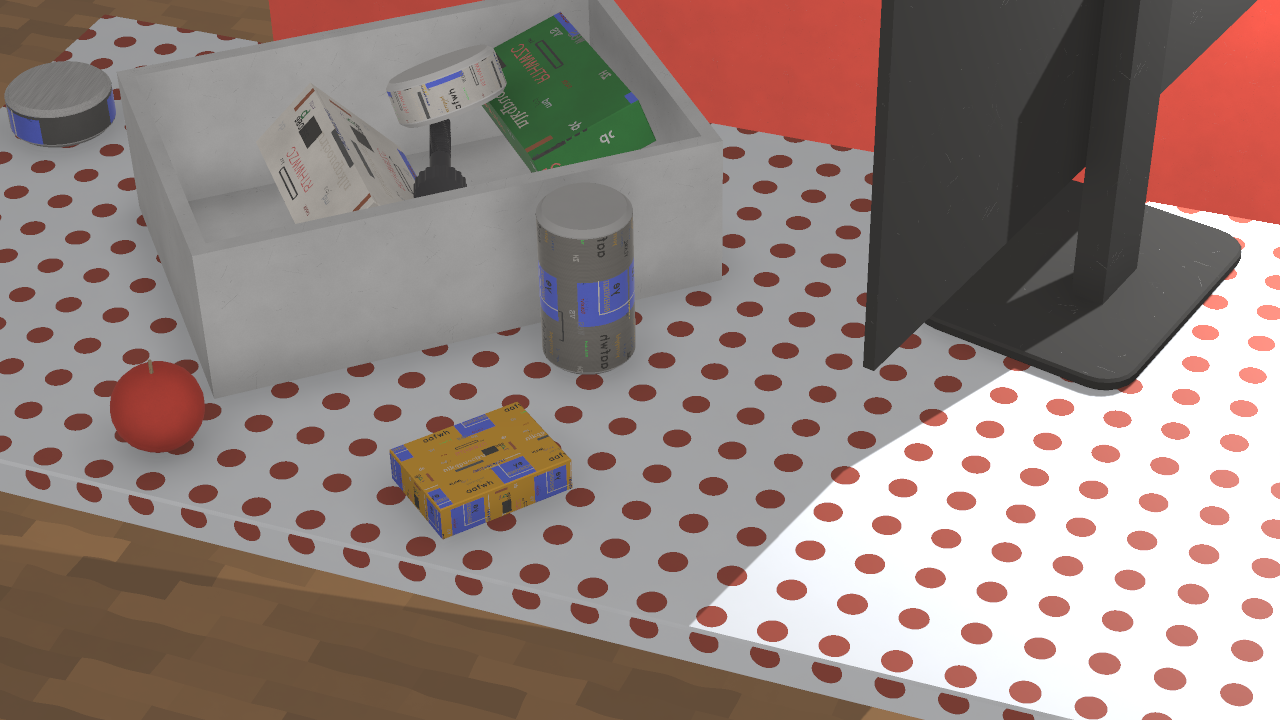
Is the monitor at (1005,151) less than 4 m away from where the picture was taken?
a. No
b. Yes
b. Yes
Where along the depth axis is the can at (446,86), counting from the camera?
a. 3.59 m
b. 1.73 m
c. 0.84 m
b. 1.73 m
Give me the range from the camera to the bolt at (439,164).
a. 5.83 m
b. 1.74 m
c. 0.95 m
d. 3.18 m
b. 1.74 m
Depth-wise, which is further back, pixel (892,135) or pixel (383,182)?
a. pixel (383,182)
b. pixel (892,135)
a. pixel (383,182)
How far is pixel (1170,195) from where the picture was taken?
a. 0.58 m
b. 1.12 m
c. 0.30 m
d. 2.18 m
d. 2.18 m
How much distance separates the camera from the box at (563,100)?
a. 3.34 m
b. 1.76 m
b. 1.76 m
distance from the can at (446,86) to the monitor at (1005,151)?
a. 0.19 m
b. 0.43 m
b. 0.43 m
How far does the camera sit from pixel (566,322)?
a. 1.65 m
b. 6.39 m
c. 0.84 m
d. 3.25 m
a. 1.65 m
